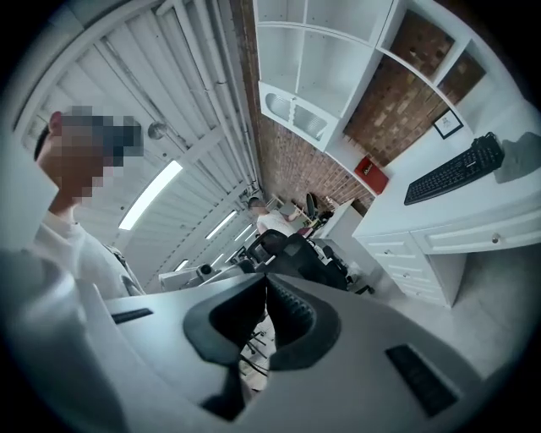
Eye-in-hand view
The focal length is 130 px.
Prompt: Tell me the distance from the viewpoint to point (155, 248). (in metres) Tell me briefly.
Response: 2.45 m, roughly.

Prompt: What's the distance from my viewpoint to point (311, 161) (metres)? Tell me briefly.
Response: 1.52 m or so.

Prompt: Please determine how far apart point (224, 216) and point (256, 135) are. (in metres) Tell me briefly.
Response: ~2.72 m

Prompt: Which one is deeper in the image, point (256, 135) or point (174, 221)? Tell me briefly.
Response: Point (174, 221) is more distant.

Prompt: How far back from the lens is point (271, 267) (metres)? Tell me briefly.
Response: Looks like 0.85 m.

